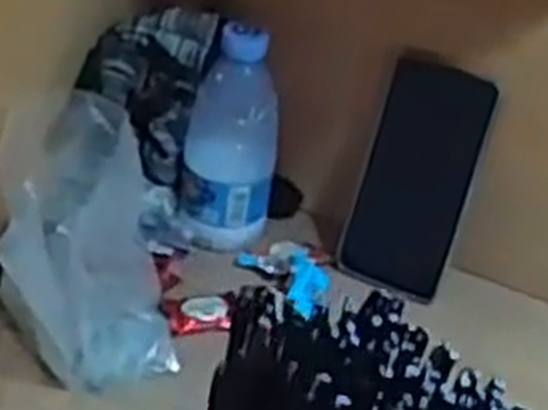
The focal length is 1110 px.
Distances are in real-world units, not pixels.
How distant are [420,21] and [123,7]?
0.672ft

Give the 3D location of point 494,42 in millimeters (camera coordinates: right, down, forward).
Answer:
(145, -107, 731)

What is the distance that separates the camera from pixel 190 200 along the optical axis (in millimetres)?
779

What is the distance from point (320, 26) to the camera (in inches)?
30.61

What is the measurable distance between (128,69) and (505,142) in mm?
258

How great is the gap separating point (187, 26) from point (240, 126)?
75 mm

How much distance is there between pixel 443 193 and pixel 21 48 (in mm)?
292

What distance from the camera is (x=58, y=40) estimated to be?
69.1 centimetres

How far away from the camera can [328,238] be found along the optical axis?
83.4cm

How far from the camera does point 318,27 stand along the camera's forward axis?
2.554ft

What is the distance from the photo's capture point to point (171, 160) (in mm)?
777

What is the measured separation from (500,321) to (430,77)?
0.582ft

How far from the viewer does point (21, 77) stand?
662mm

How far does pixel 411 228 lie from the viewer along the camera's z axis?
29.88 inches

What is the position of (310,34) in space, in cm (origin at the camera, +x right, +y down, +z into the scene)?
(2.6, -12.1, 78.4)

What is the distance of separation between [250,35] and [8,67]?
0.164 metres

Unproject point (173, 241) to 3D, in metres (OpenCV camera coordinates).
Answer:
(-0.071, 0.026, 0.780)

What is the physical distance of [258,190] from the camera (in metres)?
0.768
